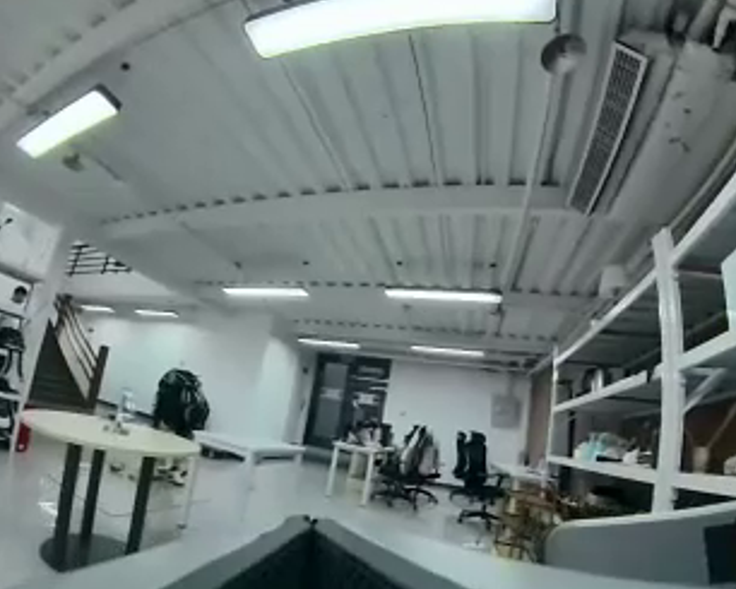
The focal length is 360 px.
Out of the point at column 340, row 37 and the point at column 234, row 304, closest to the camera is the point at column 340, row 37.
The depth of the point at column 619, row 195 is 7 feet.
Between the point at column 450, row 393 and the point at column 85, row 224, the nearer to the camera turns out to be the point at column 85, row 224.
From the look of it, the point at column 193, row 501 is 9 feet from the camera.
